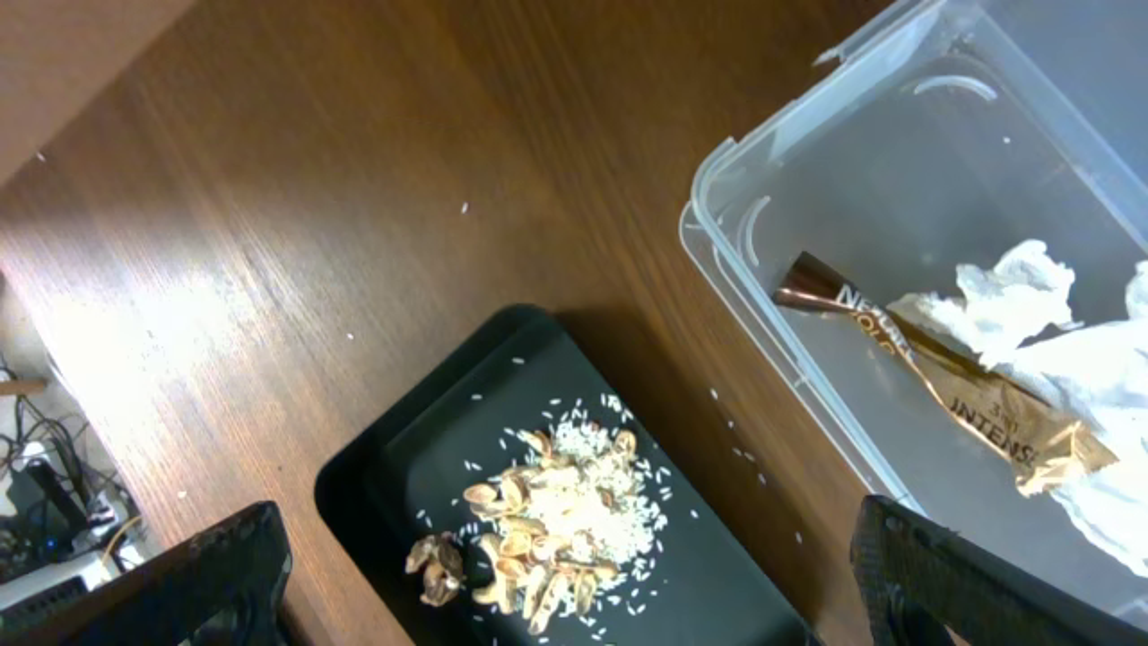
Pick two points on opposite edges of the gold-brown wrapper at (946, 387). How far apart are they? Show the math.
Real size ≈ 16.2 cm
Opposite edges: (784, 279), (1080, 476)
Size in the image = √((1080 - 784)² + (476 - 279)²) = 356 px
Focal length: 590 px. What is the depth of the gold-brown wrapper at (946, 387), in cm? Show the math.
Depth = focal length × real size / size in the image = 590 × 16.2 / 356 = 26.8 cm
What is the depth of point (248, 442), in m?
0.391
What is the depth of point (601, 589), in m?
0.344
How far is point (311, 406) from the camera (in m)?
0.381
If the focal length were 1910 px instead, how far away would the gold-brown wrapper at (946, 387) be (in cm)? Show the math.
Depth = focal length × real size / size in the image = 1910 × 16.2 / 356 = 86.9 cm
